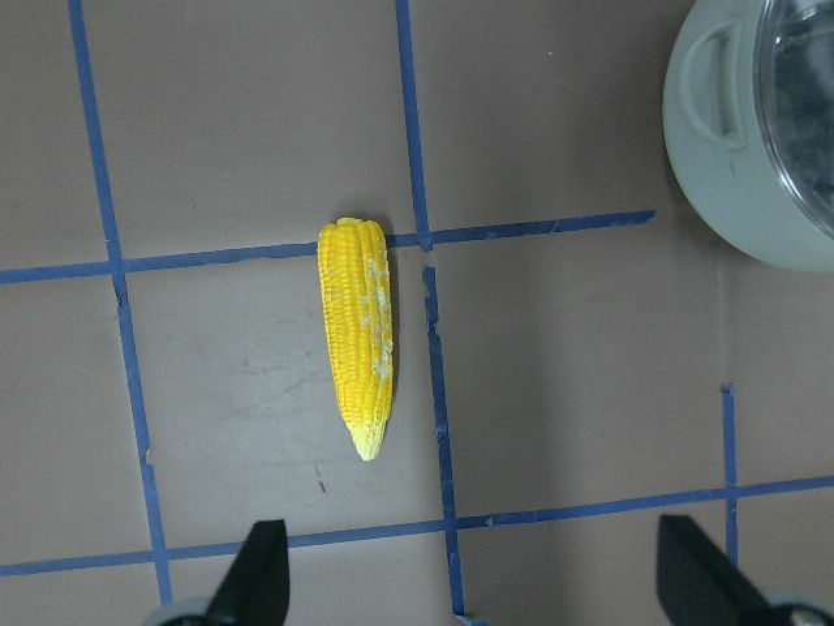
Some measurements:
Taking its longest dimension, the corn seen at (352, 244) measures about 7 in.
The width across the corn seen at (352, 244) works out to 2 in.
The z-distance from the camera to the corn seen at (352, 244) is 17 in.
